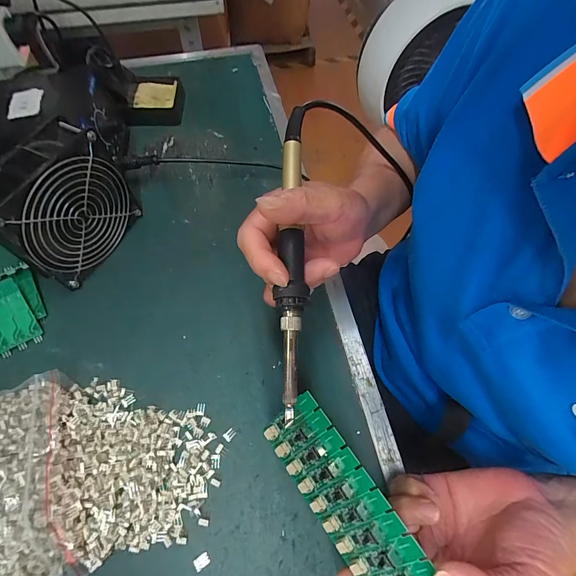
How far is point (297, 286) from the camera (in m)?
0.206
